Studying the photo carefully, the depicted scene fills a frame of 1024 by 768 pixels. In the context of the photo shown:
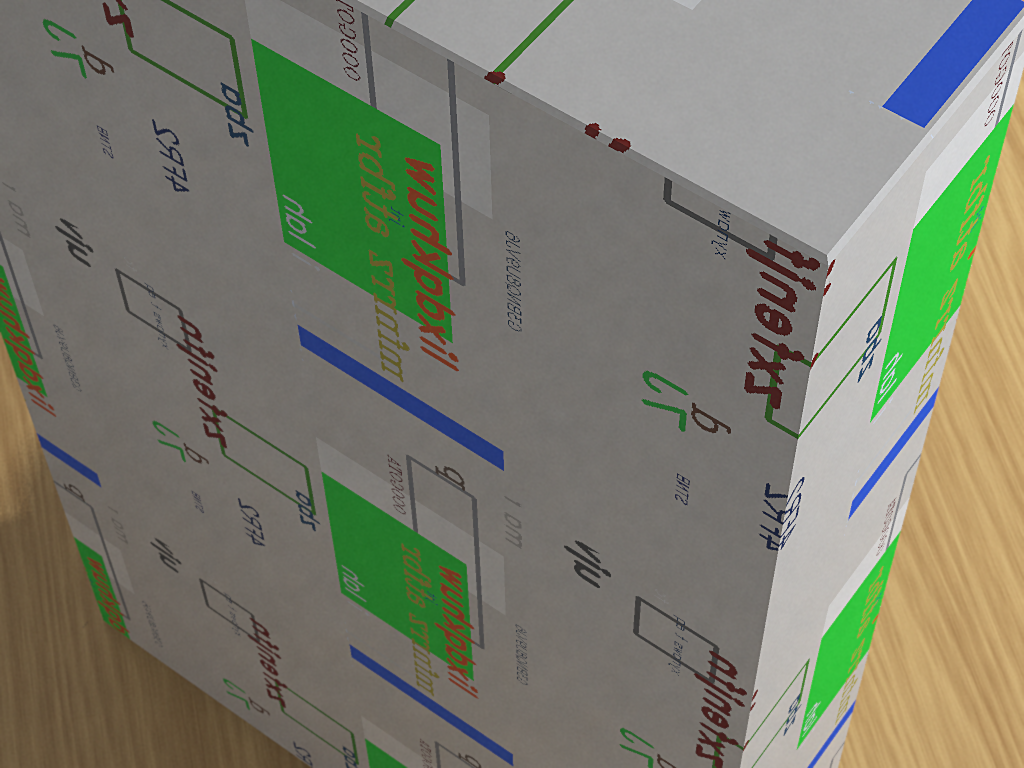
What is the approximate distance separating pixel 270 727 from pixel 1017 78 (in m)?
0.316

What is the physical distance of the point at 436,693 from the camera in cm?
46.2

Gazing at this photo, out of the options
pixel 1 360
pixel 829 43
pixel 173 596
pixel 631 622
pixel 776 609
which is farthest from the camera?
pixel 1 360

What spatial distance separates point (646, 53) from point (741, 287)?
3.4cm

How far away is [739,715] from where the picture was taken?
0.375 metres

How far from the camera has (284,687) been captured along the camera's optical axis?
525 mm

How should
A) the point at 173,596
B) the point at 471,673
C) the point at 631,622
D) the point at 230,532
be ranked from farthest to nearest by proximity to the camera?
the point at 173,596 > the point at 230,532 > the point at 471,673 > the point at 631,622

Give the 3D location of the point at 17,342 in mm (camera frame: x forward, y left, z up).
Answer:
(471, 108, 9)

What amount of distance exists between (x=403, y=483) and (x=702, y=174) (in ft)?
0.444

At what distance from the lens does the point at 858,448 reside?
33.7 cm

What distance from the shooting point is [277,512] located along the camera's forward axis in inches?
17.54

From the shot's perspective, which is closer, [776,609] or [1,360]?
[776,609]

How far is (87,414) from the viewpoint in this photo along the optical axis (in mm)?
476

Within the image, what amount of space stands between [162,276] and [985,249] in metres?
0.328

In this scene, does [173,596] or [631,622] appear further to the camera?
[173,596]

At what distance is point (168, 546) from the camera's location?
505 mm

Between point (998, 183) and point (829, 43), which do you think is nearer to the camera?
point (829, 43)

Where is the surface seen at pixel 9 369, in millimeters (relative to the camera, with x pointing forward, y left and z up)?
(632, 147, 4)

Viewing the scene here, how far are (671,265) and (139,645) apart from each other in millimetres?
325

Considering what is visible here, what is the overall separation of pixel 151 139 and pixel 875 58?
13.1 cm

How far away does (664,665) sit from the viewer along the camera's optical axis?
38.0 cm

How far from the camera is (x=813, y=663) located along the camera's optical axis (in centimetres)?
40.0

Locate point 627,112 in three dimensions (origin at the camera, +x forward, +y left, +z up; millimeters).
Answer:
(282, -15, 35)
